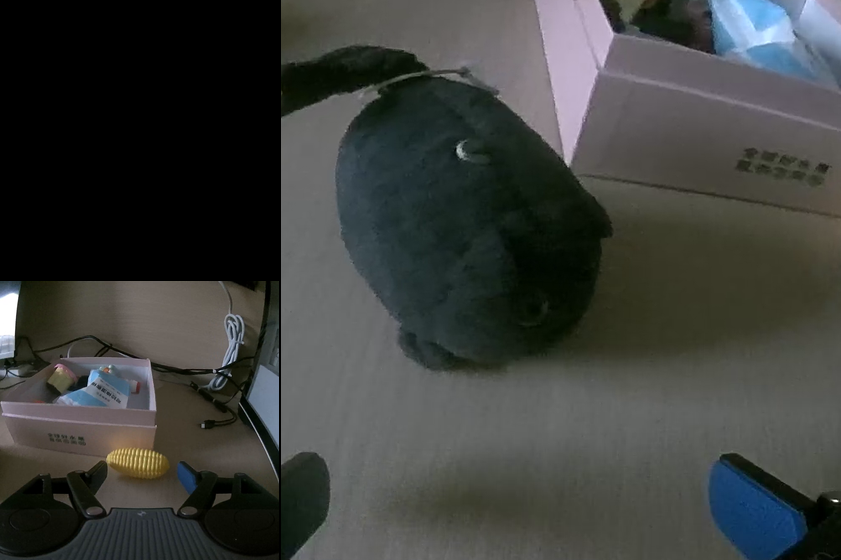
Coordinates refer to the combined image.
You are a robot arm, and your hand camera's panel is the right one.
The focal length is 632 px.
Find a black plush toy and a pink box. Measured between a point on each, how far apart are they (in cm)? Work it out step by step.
Black plush toy: pixel (466, 233), depth ≈ 15.7 cm
Pink box: pixel (749, 141), depth ≈ 25.5 cm
Gap across the image ≈ 12.6 cm
Depth gap = 25.5 - 15.7 = 9.8 cm
Distance = sqrt(gap across the image^2 + depth gap^2) = sqrt(12.6^2 + 9.8^2) = 16.0 cm
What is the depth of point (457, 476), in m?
0.176
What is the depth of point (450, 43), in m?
0.328
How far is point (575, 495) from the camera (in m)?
0.178
